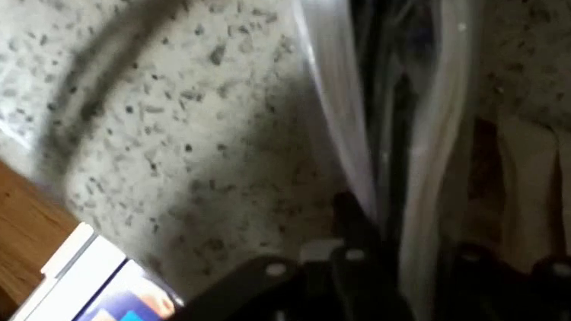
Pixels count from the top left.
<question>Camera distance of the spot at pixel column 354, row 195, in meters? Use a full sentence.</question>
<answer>The spot at pixel column 354, row 195 is at a depth of 0.162 meters.</answer>
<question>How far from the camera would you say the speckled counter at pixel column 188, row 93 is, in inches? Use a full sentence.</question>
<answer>The z-distance from the camera to the speckled counter at pixel column 188, row 93 is 6.5 inches.</answer>
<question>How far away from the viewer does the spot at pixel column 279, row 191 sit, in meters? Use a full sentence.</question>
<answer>The camera is separated from the spot at pixel column 279, row 191 by 0.171 meters.</answer>
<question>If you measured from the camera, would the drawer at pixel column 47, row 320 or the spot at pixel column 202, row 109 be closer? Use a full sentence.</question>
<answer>In the comparison between the drawer at pixel column 47, row 320 and the spot at pixel column 202, row 109, the closer to the camera is the spot at pixel column 202, row 109.</answer>
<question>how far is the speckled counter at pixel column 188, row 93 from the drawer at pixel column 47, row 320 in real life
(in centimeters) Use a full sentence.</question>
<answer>A string stretched from the drawer at pixel column 47, row 320 to the speckled counter at pixel column 188, row 93 would measure 15.4 centimeters.</answer>
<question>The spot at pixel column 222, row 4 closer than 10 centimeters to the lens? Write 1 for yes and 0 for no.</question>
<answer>0</answer>
